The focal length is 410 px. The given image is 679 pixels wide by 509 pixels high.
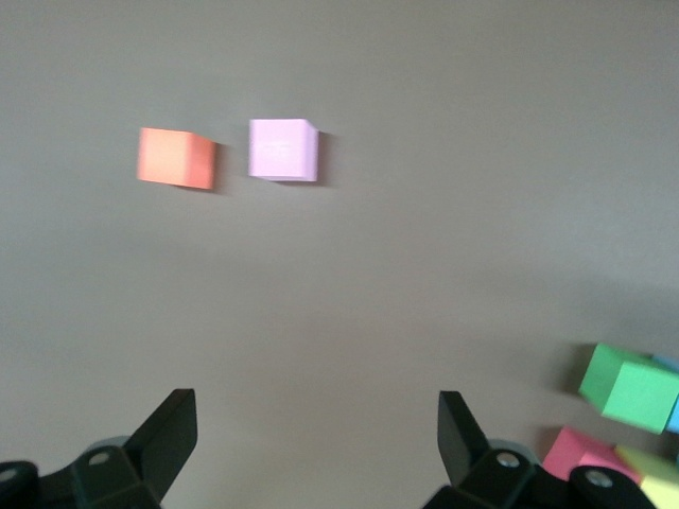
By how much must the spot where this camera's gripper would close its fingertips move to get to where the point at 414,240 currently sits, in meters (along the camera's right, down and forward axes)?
(0.097, -0.085, 0.338)

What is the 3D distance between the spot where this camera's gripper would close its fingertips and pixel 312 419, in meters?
0.41

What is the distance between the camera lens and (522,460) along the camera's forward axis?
0.10 meters

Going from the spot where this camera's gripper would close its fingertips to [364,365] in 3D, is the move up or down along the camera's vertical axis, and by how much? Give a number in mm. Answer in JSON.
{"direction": "down", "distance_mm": 74}

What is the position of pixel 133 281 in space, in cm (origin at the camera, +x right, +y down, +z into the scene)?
(-29.5, 3.2, 57.5)

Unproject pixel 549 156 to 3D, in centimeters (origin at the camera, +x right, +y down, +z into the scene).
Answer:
(23.5, -11.7, 46.7)

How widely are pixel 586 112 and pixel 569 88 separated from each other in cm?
3.3

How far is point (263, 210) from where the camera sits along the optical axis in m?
0.53

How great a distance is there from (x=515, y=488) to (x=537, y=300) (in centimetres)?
43.6

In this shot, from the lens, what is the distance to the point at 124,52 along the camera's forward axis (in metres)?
0.54

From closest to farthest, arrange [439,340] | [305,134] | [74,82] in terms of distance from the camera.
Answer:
[305,134] < [439,340] < [74,82]

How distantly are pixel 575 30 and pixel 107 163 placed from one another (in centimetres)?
60.4

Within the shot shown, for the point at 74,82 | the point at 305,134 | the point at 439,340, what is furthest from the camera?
the point at 74,82

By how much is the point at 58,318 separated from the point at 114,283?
0.11 meters

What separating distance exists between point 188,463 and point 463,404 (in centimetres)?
58.0

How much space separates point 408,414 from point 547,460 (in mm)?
175

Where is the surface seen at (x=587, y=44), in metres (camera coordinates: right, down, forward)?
(0.269, -0.237, 0.449)

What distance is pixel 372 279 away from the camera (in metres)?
0.52

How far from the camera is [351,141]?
1.647 feet

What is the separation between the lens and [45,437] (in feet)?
2.06

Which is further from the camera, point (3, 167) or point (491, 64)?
point (3, 167)

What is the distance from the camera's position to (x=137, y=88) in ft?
1.78

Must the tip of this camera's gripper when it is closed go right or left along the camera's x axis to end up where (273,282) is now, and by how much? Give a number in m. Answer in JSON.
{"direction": "left", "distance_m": 0.081}

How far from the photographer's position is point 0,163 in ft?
1.94

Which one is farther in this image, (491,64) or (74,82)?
(74,82)

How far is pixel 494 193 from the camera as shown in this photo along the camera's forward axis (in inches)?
18.92

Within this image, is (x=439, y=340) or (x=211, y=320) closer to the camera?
(x=439, y=340)
